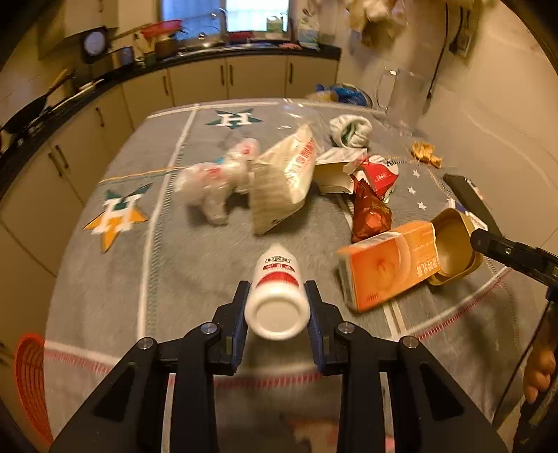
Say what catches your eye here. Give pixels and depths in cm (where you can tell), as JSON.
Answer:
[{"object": "red basket", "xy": [29, 379]}, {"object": "grey tablecloth", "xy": [195, 265], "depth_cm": 17.6}, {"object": "white plastic bag", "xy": [282, 181], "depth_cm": 16.2}, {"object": "orange box", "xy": [386, 265], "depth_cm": 14.7}, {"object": "red-and-white carton", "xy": [378, 173], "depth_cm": 23.0}, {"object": "red label", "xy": [278, 278], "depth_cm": 10.1}]

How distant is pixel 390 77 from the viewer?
0.333 m

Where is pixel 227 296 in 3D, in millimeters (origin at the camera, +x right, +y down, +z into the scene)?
(-40, 52, 161)

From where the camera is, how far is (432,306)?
0.158m

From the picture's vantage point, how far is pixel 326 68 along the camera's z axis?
106.1 cm

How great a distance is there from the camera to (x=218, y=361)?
6.3cm

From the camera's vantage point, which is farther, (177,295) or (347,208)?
(347,208)

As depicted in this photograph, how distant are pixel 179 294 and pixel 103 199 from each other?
0.194m

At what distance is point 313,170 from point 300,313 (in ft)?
0.469

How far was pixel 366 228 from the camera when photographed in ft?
0.582

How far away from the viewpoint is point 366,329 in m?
0.149

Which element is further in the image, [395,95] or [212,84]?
[212,84]

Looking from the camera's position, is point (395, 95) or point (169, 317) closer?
point (169, 317)

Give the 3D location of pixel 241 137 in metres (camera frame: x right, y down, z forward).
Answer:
(-0.057, -0.149, 0.314)

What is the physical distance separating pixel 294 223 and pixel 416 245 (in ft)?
0.385

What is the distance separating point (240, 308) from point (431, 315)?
180 millimetres

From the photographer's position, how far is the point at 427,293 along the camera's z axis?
0.550 feet

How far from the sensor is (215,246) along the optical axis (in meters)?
0.190
